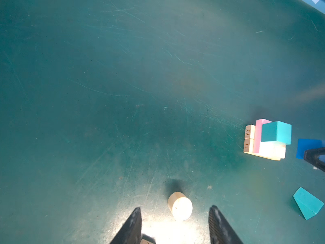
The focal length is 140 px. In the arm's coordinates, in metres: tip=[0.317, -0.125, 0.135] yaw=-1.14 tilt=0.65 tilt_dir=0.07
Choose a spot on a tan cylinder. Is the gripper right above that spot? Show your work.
Tan cylinder: at (180, 206)
Where the gripper would land: (153, 178)
Error right in the image ≈ 0.035 m
Error up in the image ≈ -0.032 m
Image right, in the arm's axes = (cos(yaw), sin(yaw)) = (cos(-1.14), sin(-1.14)) = (0.418, -0.909)
Image up, in the arm's axes = (-sin(yaw), cos(yaw)) = (0.909, 0.418)
Move = error right × image right + error up × image up = 0.035 × (0.418, -0.909) + (-0.032) × (0.909, 0.418) = (-0.014, -0.045) m
Goal = tip + move = (0.317, -0.125) + (-0.014, -0.045) = (0.303, -0.170) m
Length of the move = √((-0.014)² + (-0.045)²) = 0.047 m
Lined up (within 0.02 m)? 0.047 ≥ 0.02, so no
